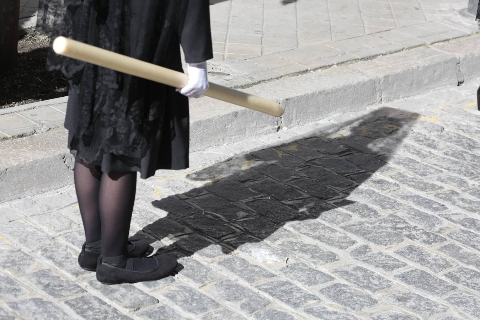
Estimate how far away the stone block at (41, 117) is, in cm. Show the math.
Endpoints: (18, 113), (64, 115)
Physical span ≈ 26.6 cm
Span in the image = √((64 − 18)² + (115 − 113)²) = 46 px
Focal length ≈ 1330 px
Distance = focal length × physical span ÷ span in the image = 1330 × 26.6 ÷ 46 = 769.1 cm
